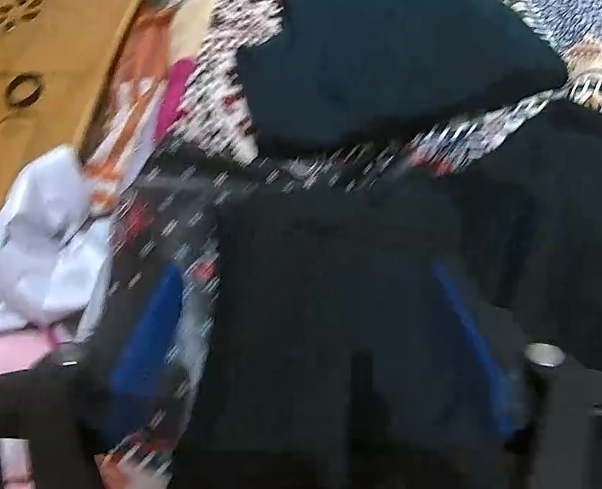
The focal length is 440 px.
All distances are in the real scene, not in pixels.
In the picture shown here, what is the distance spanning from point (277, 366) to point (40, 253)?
20.0 cm

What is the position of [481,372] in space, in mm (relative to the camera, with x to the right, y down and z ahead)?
(35, 26, 80)

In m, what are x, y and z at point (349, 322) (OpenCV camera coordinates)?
(0.023, 0.039, 0.216)

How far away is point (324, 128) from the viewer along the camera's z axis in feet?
1.010

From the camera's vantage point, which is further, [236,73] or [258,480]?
[236,73]

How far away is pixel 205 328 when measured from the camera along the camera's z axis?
232 mm

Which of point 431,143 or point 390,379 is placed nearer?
point 390,379

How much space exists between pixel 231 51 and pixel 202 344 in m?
0.226

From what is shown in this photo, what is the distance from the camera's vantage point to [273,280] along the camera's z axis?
9.22 inches

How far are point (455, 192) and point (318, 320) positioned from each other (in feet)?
0.322

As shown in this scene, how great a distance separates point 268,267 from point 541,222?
0.143 meters

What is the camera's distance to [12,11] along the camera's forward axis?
0.392 metres

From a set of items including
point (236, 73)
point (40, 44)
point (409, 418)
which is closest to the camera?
point (409, 418)

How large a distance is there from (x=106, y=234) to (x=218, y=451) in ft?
0.720

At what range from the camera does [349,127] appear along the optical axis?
0.307 meters

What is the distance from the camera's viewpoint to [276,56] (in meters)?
0.326

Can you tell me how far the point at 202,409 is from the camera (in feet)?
0.696

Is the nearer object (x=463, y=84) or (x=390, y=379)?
(x=390, y=379)

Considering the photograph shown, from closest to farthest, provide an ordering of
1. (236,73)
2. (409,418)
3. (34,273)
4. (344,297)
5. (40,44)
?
(409,418) < (344,297) < (34,273) < (236,73) < (40,44)

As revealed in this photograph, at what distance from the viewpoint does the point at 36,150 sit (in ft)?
1.062

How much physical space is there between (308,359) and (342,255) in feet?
0.189

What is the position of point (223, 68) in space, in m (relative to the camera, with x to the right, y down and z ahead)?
(-0.060, -0.131, 0.312)

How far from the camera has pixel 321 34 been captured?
33.8cm
